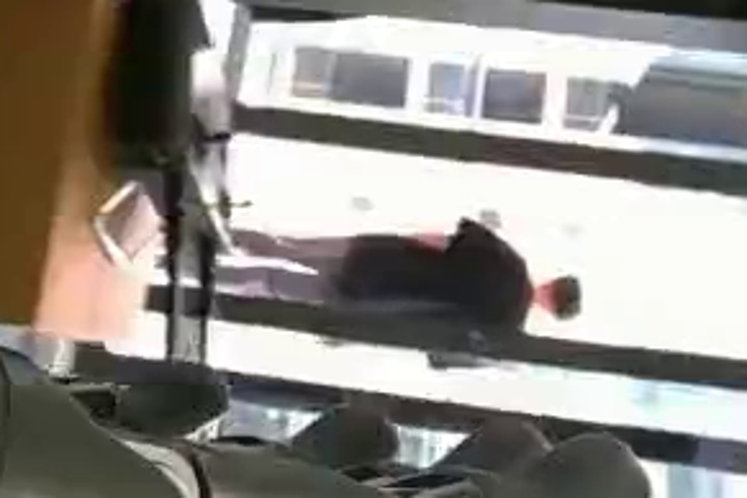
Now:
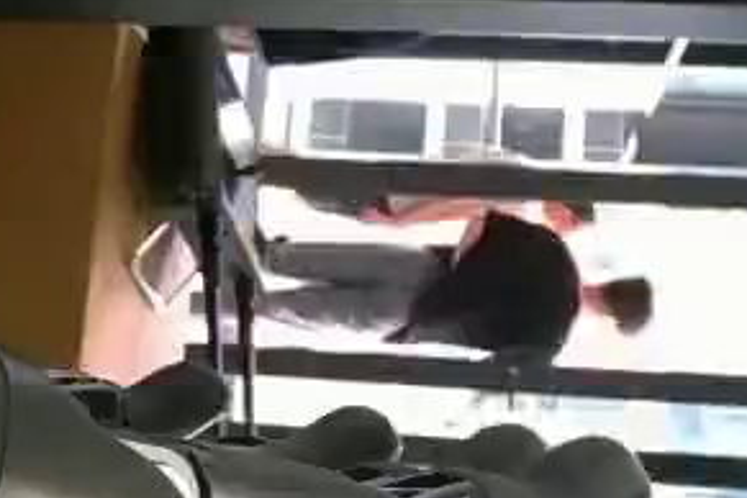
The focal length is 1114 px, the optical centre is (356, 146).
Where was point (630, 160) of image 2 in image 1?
[609, 130]
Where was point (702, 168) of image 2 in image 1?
[679, 145]
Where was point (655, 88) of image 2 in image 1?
[641, 62]
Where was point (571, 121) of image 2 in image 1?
[553, 88]
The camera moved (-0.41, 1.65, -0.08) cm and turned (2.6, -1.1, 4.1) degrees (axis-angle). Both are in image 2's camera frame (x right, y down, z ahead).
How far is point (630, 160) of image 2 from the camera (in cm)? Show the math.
Match in image 1: (609, 130)
Lens distortion: small
Corrected for the turn = (609, 130) rotated by (-2.6, 1.1, -4.1) degrees = (632, 162)
Parallax in x = 632 - 630 = 2 px, too small to triangulate
Depth ~ 328.6 cm
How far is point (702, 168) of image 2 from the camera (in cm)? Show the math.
Match in image 1: (679, 145)
Lens distortion: small
Corrected for the turn = (679, 145) rotated by (-2.6, 1.1, -4.1) degrees = (703, 172)
Parallax in y = 172 - 168 = 4 px, too small to triangulate
Depth ~ 323.7 cm
